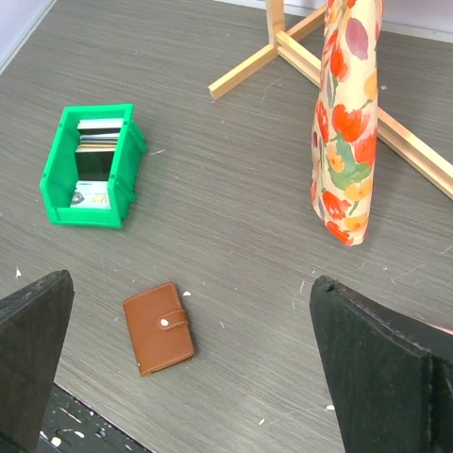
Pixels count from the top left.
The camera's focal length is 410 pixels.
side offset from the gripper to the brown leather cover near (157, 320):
5.0 centimeters to the left.
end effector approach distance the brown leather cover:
17.4 centimeters.
